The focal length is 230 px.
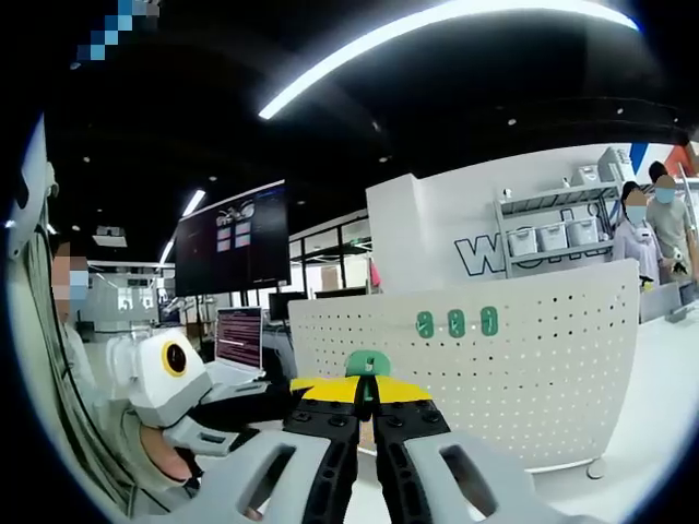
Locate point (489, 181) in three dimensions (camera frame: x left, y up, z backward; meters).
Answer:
(-1.578, 1.076, -2.397)

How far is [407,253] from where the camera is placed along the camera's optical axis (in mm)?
2780

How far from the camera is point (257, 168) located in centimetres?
252.6

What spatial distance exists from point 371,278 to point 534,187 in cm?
235.9

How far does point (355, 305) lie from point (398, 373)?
0.150 meters

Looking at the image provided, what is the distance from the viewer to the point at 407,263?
9.106 feet

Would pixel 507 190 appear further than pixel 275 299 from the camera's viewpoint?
No

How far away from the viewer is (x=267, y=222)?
69.8cm

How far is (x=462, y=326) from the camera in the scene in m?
0.317

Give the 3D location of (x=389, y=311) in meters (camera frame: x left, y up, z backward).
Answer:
(-0.047, -0.073, -0.388)

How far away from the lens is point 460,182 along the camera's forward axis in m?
2.632

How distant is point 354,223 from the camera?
4136 mm

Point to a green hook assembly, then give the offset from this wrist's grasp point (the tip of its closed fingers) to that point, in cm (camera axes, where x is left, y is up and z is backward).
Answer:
(368, 364), offset (0.7, 0.1, 0.3)

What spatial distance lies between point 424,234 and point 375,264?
758 millimetres

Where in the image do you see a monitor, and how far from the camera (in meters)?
(237, 334), 0.780 meters

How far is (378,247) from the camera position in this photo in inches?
119.50

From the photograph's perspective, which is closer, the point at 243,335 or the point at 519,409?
the point at 519,409

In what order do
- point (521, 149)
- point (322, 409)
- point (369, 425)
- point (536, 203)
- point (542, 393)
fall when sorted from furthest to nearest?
point (521, 149) → point (536, 203) → point (369, 425) → point (542, 393) → point (322, 409)

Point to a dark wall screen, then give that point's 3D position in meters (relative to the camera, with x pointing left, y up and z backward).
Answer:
[228,255], at (0.468, 0.045, -0.718)

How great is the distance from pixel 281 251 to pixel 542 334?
26.81 inches
